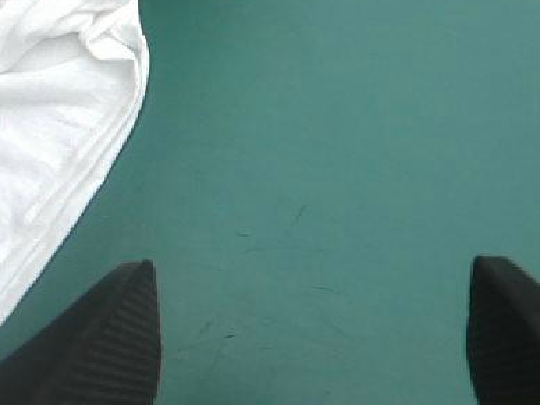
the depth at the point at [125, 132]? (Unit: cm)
41.1 centimetres.
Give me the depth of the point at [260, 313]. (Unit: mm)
389 millimetres.
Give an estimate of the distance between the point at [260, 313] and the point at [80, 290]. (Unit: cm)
9.8 centimetres.
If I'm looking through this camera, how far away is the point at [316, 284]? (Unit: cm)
39.8 centimetres.
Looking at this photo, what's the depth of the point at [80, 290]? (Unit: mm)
383 millimetres.
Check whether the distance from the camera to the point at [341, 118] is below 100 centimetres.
Yes.
